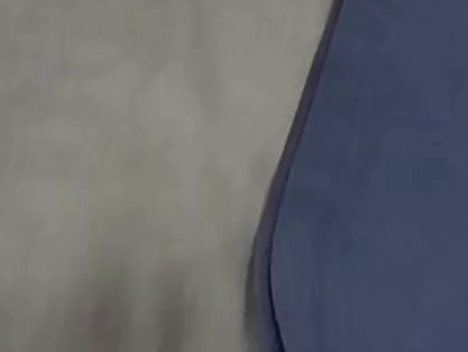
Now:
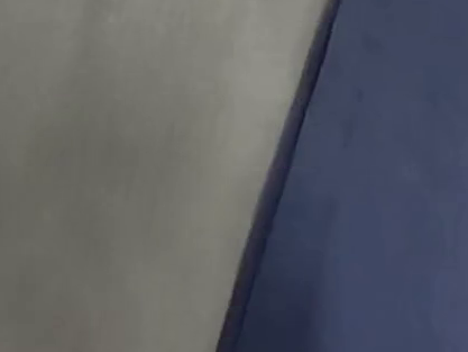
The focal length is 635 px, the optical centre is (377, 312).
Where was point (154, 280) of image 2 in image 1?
[238, 152]
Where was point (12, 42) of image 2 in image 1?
[124, 11]
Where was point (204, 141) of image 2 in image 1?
[269, 75]
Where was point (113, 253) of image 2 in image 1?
[207, 133]
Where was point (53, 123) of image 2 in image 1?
[159, 57]
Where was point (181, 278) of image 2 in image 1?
[258, 152]
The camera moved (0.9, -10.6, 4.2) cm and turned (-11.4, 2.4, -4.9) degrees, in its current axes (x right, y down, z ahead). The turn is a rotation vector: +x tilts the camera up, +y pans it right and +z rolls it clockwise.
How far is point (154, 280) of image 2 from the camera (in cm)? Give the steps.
Same point in image 1: (238, 152)
Lens distortion: too large to triangulate
Estimated depth ≈ 18.1 cm
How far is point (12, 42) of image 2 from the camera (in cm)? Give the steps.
Same point in image 1: (124, 11)
Lens distortion: too large to triangulate
Estimated depth ≈ 17.5 cm
